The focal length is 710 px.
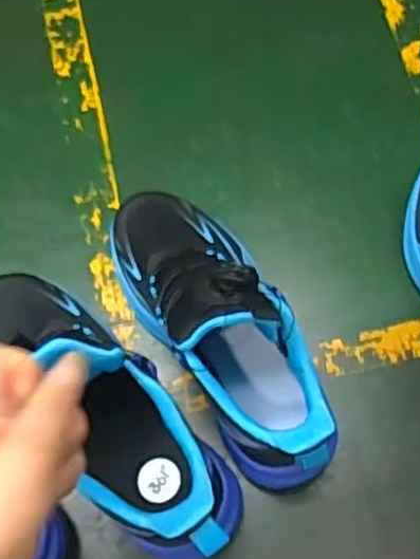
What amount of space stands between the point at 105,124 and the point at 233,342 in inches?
9.07

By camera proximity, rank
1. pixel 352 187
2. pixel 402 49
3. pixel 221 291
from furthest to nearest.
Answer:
pixel 402 49, pixel 352 187, pixel 221 291

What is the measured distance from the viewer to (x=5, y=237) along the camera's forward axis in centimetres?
57.9

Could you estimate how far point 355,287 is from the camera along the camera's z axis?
0.54 metres

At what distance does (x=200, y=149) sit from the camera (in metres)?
0.61

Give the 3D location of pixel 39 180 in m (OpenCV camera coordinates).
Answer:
(-0.138, -0.081, 0.598)

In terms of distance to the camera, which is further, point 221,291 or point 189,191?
point 189,191

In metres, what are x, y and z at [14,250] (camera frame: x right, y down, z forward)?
(-0.152, -0.022, 0.574)

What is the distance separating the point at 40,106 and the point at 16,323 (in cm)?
22.3

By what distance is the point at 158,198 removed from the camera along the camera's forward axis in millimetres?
528

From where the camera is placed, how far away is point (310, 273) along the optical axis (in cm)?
54.9

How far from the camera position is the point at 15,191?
595mm

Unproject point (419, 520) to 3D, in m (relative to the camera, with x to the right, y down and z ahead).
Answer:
(0.145, 0.167, 0.477)

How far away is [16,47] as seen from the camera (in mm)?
652

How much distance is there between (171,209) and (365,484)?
0.789 ft

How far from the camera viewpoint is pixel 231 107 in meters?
0.62

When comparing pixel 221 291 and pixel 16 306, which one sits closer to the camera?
pixel 221 291

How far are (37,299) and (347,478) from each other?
248 mm

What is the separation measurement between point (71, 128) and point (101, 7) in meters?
0.13

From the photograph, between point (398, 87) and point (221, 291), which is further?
point (398, 87)

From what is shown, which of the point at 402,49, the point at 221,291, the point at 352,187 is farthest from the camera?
the point at 402,49

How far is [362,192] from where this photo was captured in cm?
57.3

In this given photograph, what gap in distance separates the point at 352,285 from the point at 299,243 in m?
0.05
